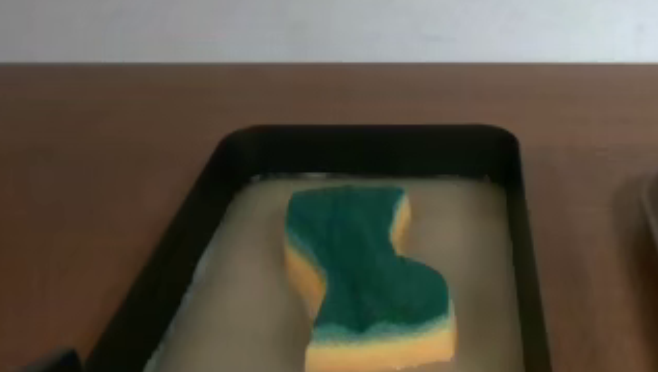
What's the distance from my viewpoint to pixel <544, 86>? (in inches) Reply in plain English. Relative to the camera, pixel <544, 86> sits at a depth of 22 in.
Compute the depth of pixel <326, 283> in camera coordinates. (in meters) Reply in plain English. Along the camera's viewing axis, pixel <326, 283> is 0.33 m out.
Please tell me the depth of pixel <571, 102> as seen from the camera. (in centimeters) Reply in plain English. The estimated depth of pixel <571, 102> from the camera is 53 cm.
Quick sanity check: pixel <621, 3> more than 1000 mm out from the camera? no
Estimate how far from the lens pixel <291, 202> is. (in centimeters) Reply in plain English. From the lens, pixel <291, 202> is about 38 cm away.
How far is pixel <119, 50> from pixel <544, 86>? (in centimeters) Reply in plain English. As the crow flies, pixel <119, 50> to pixel <544, 86> is 40 cm.
